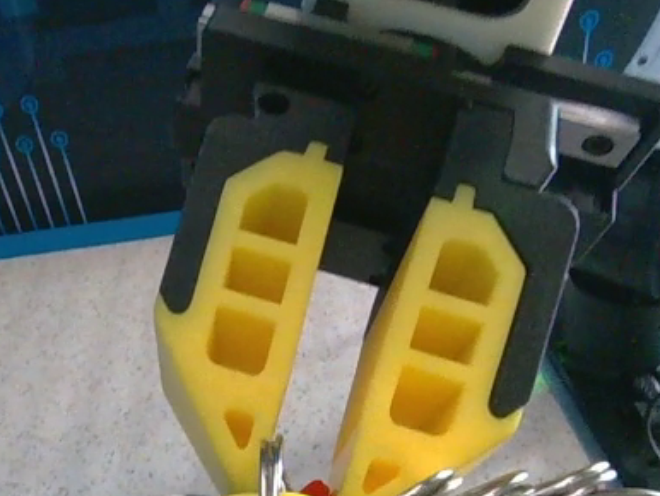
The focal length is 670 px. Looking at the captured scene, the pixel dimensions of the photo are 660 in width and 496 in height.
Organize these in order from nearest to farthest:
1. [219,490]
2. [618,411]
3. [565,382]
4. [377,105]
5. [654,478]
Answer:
1. [219,490]
2. [377,105]
3. [654,478]
4. [618,411]
5. [565,382]

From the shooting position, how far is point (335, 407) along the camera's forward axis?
1.409 feet

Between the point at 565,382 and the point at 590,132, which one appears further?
the point at 565,382

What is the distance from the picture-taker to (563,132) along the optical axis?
0.469 feet

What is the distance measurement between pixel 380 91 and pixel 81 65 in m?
0.56

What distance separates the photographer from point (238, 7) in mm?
136

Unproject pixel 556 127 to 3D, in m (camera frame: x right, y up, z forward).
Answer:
(0.042, 0.022, 0.131)

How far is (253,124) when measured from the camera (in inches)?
4.86

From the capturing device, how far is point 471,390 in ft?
0.37

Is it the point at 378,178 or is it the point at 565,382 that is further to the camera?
the point at 565,382

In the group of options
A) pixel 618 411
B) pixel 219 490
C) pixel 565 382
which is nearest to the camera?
pixel 219 490

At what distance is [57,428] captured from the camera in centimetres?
42.8

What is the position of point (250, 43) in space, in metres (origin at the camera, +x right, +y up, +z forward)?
(-0.016, 0.039, 0.130)

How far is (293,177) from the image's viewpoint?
11.9cm

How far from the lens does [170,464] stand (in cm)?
39.6

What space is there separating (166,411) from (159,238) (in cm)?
24.2

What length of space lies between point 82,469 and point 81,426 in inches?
1.54

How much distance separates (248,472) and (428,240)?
0.05 m

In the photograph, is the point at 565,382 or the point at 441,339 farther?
the point at 565,382

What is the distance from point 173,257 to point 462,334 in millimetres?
52

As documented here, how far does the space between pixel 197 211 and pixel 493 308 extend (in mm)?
53

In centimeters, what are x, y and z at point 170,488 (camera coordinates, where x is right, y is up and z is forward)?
(-9.5, -14.3, 38.1)

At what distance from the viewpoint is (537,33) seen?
143 millimetres
